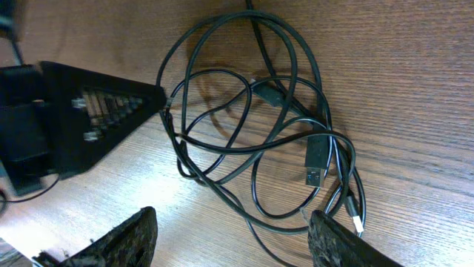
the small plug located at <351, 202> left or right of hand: right
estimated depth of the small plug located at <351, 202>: 17.6 centimeters
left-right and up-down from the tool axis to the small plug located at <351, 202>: right 8.6 centimeters; down 4.9 centimeters
